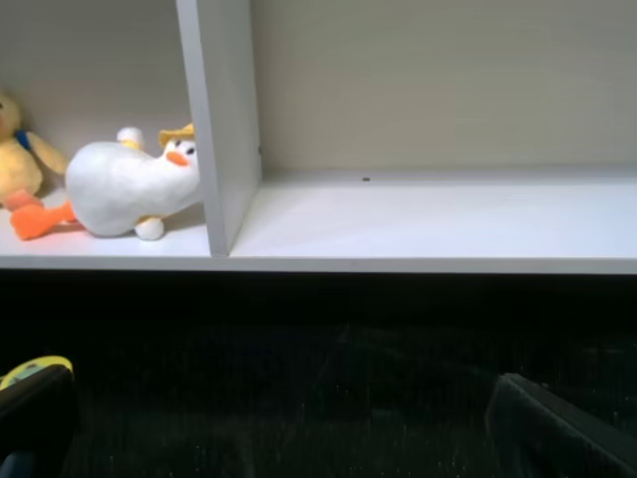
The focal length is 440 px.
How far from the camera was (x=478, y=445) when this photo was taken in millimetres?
277

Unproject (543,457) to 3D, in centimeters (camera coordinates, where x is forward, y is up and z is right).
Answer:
(8.0, -3.9, 4.0)

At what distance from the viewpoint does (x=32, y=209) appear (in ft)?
1.13

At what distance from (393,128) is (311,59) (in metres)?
0.10

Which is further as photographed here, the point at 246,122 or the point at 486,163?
the point at 486,163

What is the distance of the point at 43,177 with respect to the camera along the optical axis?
420 millimetres

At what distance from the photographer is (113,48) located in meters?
0.40

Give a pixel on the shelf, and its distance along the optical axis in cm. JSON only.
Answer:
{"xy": [459, 218], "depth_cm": 36.5}

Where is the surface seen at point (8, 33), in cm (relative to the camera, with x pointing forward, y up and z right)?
(39.1, 19.6, -29.6)

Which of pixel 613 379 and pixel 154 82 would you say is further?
pixel 154 82

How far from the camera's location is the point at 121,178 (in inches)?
12.64

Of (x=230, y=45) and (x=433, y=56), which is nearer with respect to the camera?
(x=230, y=45)

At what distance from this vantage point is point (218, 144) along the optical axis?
0.976 feet

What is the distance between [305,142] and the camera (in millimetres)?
452

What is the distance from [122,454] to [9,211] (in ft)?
0.85

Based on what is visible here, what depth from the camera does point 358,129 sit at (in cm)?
44.4

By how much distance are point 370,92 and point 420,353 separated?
0.25m

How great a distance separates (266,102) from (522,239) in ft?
0.87
